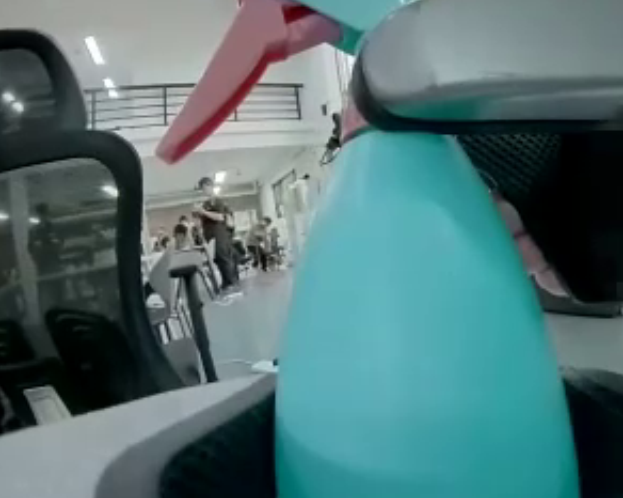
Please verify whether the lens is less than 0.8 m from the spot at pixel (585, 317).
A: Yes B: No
B: No
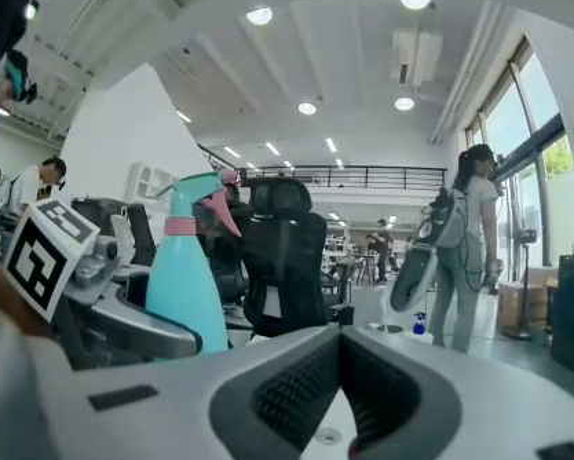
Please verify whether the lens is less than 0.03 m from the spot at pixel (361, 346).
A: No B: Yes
A: No
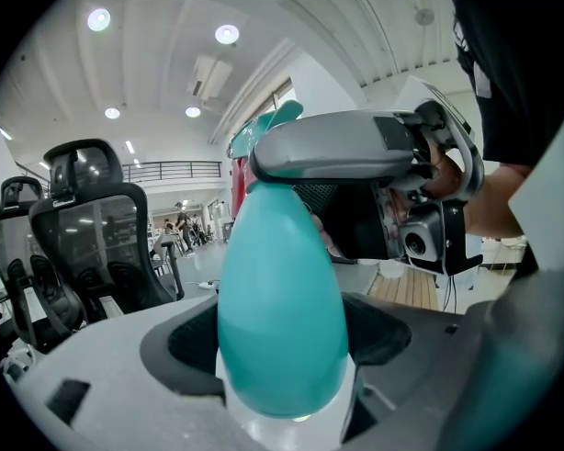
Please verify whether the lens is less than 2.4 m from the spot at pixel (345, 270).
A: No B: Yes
B: Yes
